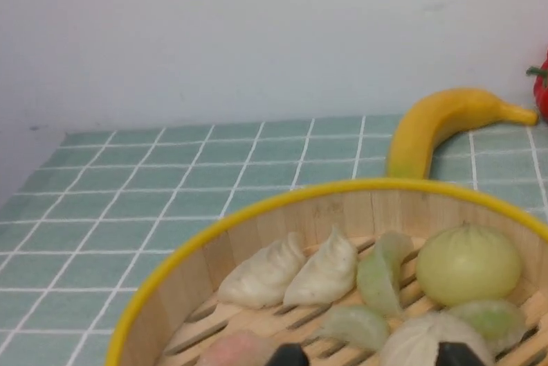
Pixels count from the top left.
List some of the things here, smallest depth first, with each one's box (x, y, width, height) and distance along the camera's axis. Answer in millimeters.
1. green dumpling: [448, 299, 79, 55]; 300 mm
2. green dumpling: [315, 306, 75, 45]; 316 mm
3. green dumpling: [356, 232, 56, 85]; 335 mm
4. white dumpling: [217, 232, 90, 77]; 347 mm
5. white dumpling: [283, 225, 75, 80]; 348 mm
6. yellow banana: [386, 87, 152, 92]; 486 mm

